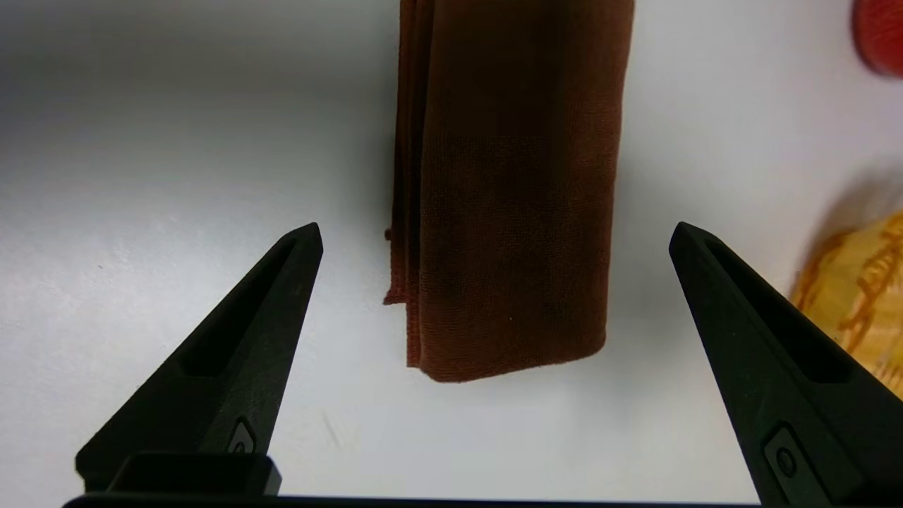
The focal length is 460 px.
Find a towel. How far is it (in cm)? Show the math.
Location: (511, 191)
Endpoints: (395, 182), (613, 196)
Span in pixels = sqrt((613 - 395)**2 + (196 - 182)**2) = 218 px
Real span ~ 9.5 cm
Distance = focal length * real span / span in pixels = 460 * 9.5 / 218 = 20.0 cm
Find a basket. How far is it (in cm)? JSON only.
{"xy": [865, 296], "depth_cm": 25.0}
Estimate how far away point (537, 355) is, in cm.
20.3
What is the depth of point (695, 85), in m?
0.239
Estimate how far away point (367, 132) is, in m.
0.194
